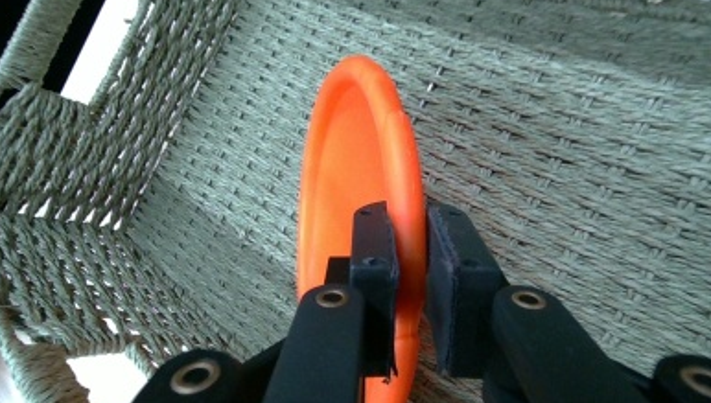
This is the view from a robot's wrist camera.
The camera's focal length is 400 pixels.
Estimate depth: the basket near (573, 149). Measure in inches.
7.0
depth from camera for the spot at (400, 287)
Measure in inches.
3.5
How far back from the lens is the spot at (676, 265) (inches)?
6.0
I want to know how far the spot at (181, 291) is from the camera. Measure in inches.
11.0
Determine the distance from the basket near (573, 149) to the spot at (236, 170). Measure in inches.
8.2
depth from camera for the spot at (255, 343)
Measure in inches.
9.5
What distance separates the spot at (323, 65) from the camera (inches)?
10.3
